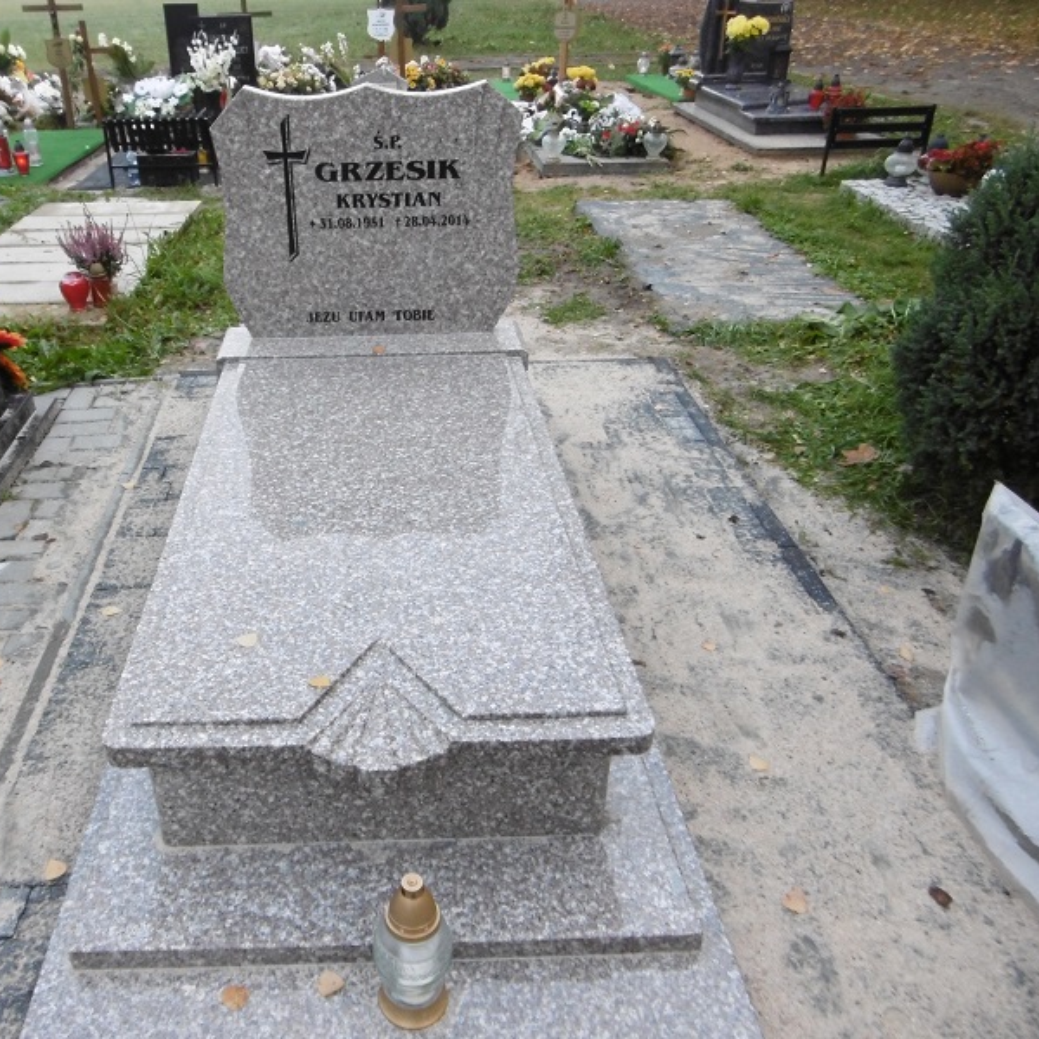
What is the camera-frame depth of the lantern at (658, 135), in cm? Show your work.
Opposite edges: (654, 117), (654, 158)
Actual size parallel to the image plane ≈ 26.3 cm
Size in pixels = 158 - 117 = 41 px
Focal length ≈ 960 px
Distance = focal length × actual size / size in pixels = 960 × 26.3 / 41 = 615.8 cm
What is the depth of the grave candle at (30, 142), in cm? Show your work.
Opposite edges: (28, 118), (35, 166)
Actual size parallel to the image plane ≈ 34.7 cm
Size in pixels = √((35 - 28)² + (166 - 118)²) = 49 px
Distance = focal length × actual size / size in pixels = 960 × 34.7 / 49 = 679.8 cm
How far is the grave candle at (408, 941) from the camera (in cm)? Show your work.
Opposite edges: (412, 872), (412, 1029)
Actual size parallel to the image plane ≈ 21.0 cm
Size in pixels = 1029 - 872 = 157 px
Distance = focal length × actual size / size in pixels = 960 × 21.0 / 157 = 128.4 cm
